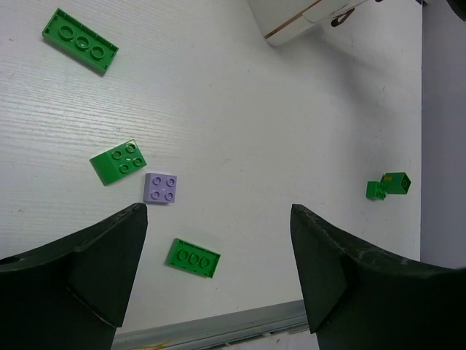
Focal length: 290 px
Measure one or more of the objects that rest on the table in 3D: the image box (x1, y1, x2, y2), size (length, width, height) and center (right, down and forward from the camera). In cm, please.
1. green toy brick: [90, 140, 146, 185], [4.7, 3.1, 2.1], [-12.2, -1.3, 30.3] cm
2. purple toy brick: [143, 173, 177, 203], [3.3, 3.2, 2.2], [-8.4, 1.6, 32.6] cm

